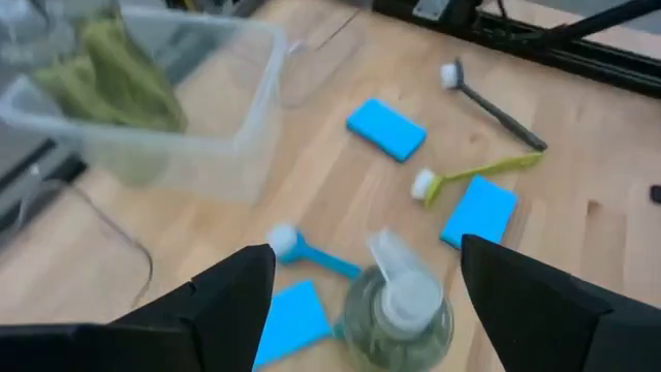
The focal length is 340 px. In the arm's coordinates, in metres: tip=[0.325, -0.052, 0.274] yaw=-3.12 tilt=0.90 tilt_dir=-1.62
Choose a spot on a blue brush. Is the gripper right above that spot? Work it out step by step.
Blue brush: at (292, 249)
Where the gripper would land: (338, 308)
Error right in the image ≈ -0.036 m
Error up in the image ≈ 0.097 m
Image right, in the arm's axes = (cos(yaw), sin(yaw)) = (cos(-3.12), sin(-3.12)) = (-1.000, -0.022)
Image up, in the arm's axes = (-sin(yaw), cos(yaw)) = (0.022, -1.000)
Move = error right × image right + error up × image up = -0.036 × (-1.000, -0.022) + 0.097 × (0.022, -1.000) = (0.038, -0.096) m
Goal = tip + move = (0.325, -0.052) + (0.038, -0.096) = (0.363, -0.148) m
Distance to move = √(0.038² + (-0.096)²) = 0.103 m
Lined up (within 0.02 m)? 0.103 ≥ 0.02, so no
